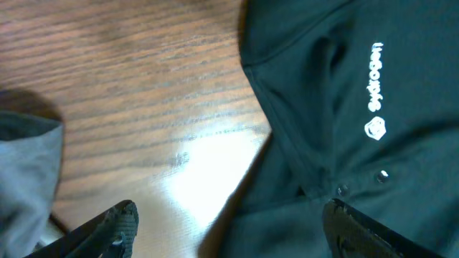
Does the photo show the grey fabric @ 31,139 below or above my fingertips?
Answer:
above
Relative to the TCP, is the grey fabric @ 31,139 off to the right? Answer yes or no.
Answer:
no
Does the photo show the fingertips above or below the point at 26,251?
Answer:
above
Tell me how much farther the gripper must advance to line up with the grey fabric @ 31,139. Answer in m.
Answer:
0.059 m
